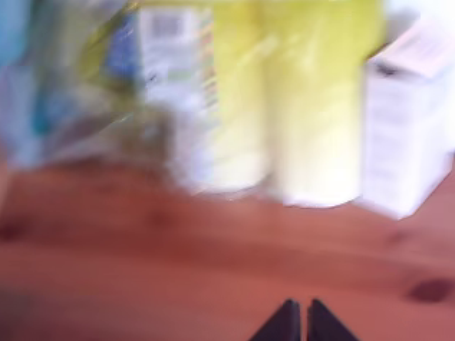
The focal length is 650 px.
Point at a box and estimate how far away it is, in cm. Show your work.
Location: (408, 151)
Edges: (404, 217), (412, 25)
Size in the image = sqrt((412 - 404)^2 + (217 - 25)^2) = 192 px
True size ≈ 18.4 cm
Distance = focal length * true size / size in the image = 650 * 18.4 / 192 = 62.3 cm
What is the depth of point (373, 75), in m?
0.568
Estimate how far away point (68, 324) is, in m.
0.536
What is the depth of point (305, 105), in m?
0.594
